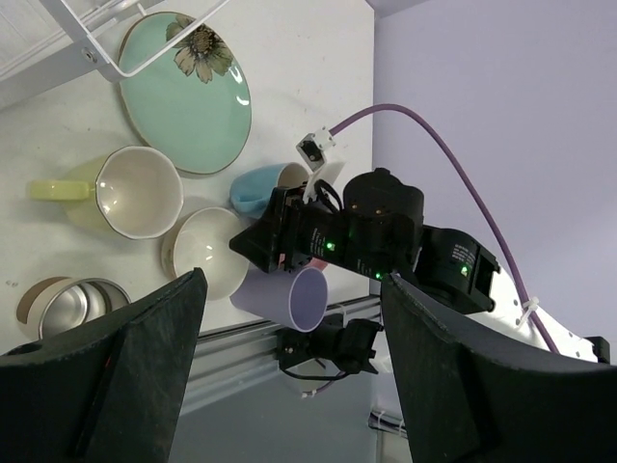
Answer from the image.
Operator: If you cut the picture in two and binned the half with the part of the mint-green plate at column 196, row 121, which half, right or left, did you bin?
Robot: left
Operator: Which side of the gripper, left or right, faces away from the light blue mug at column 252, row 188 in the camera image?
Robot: right
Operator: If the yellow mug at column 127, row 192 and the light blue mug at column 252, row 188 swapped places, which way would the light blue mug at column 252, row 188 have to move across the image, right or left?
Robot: left
